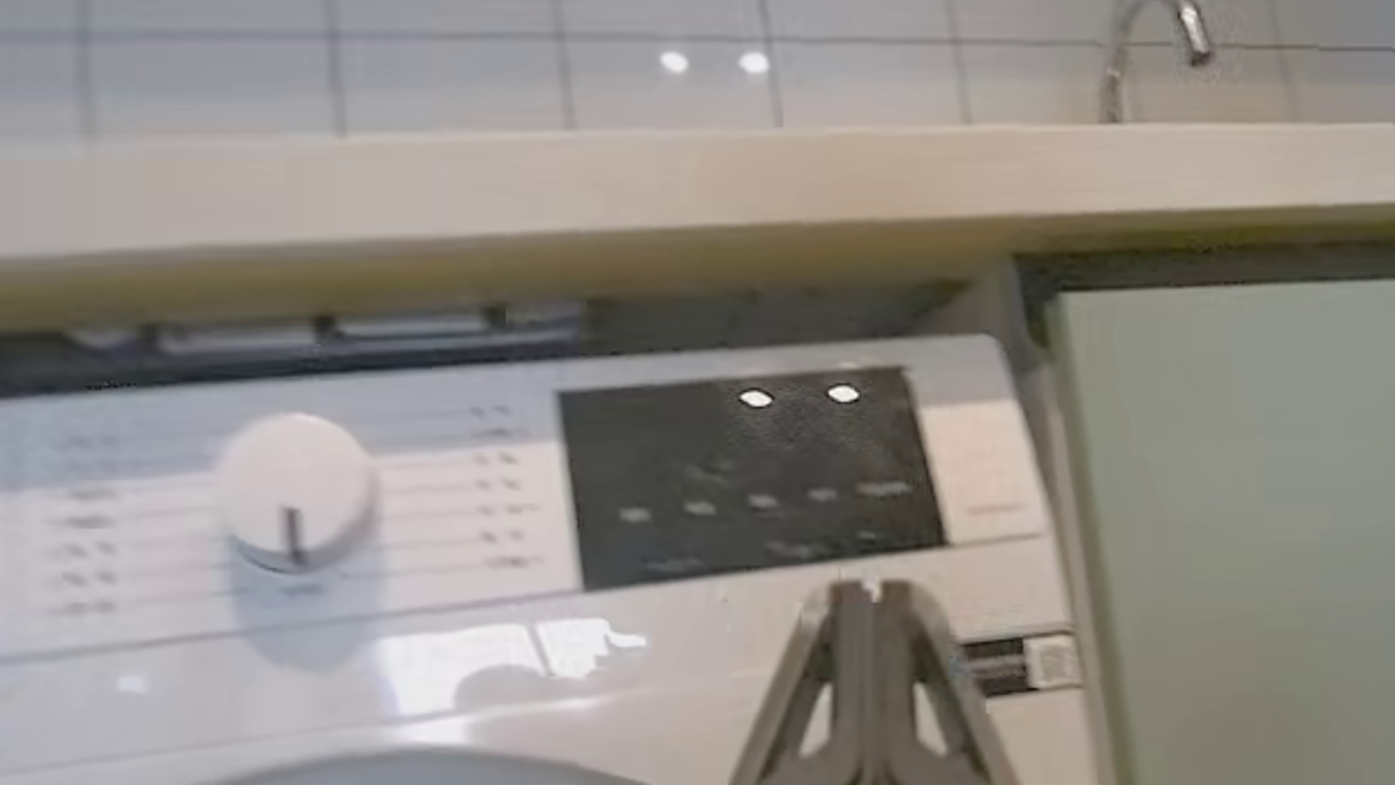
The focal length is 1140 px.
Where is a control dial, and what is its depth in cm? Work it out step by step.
Position in the image: (294, 465)
Endpoints: (218, 492), (375, 492)
Span in the image = 375 - 218 = 157 px
Physical span ≈ 5.2 cm
Depth = focal length * physical span / span in the image = 1140 * 5.2 / 157 = 37.8 cm
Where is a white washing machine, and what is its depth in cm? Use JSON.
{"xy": [243, 677], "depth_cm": 38.8}
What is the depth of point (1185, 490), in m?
0.481
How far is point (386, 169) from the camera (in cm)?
41.2
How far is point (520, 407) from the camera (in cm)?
43.7
